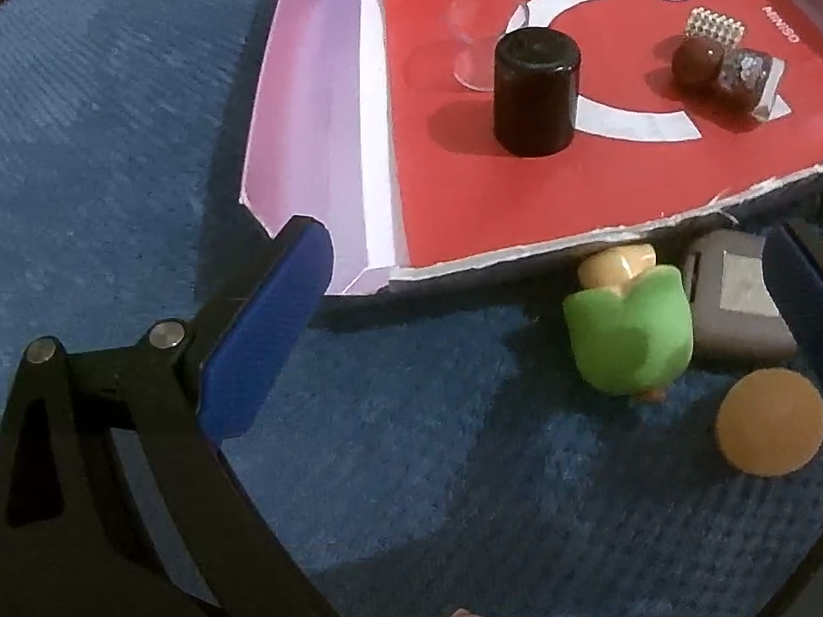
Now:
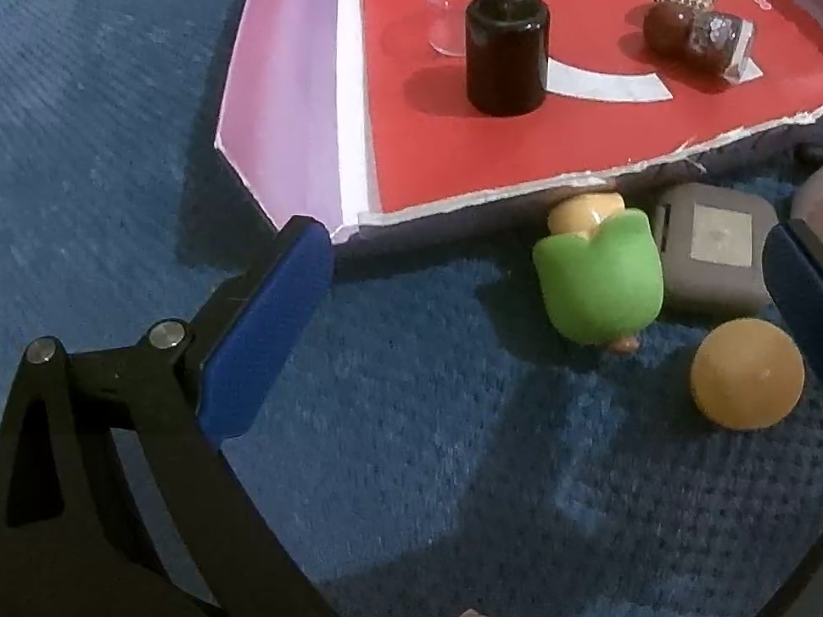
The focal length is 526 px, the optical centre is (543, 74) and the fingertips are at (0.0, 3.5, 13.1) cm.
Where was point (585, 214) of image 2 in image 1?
[617, 267]
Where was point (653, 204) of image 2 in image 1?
[683, 253]
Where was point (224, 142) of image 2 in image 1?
[245, 179]
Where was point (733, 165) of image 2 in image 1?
[760, 210]
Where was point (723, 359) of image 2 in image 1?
[748, 406]
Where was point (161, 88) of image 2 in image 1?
[177, 114]
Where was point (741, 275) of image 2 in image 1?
[769, 324]
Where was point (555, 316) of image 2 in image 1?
[584, 367]
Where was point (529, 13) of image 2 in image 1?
[559, 54]
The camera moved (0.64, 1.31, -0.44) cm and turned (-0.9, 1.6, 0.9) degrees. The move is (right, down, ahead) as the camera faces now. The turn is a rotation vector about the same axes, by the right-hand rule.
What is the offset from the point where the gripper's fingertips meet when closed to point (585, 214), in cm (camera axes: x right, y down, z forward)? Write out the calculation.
In image 1: (617, 267)
Lens distortion: too large to triangulate
Depth ≈ 15.5 cm
Right of the camera = (x − centre x) × depth / focal length = (585 − 543) × 15.5 / 526 = 1.2 cm
Down from the camera = (y − centre y) × depth / focal length = (214 − 74) × 15.5 / 526 = 4.1 cm
Offset = (right, down, depth) − fingertips = (1.2, 4.1, 15.5) − (0.0, 3.5, 13.1) = (1.2, 0.6, 2.4) cm
Between the fingers? no
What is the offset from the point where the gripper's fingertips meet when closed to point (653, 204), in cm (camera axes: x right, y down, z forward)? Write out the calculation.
In image 1: (683, 253)
Lens distortion: too large to triangulate
Depth ≈ 18.3 cm
Right of the camera ≈ 4.0 cm
Down from the camera ≈ 4.7 cm
Offset = (right, down, depth) − fingertips = (4.0, 4.7, 18.3) − (0.0, 3.5, 13.1) = (4.0, 1.2, 5.2) cm
Between the fingers? no
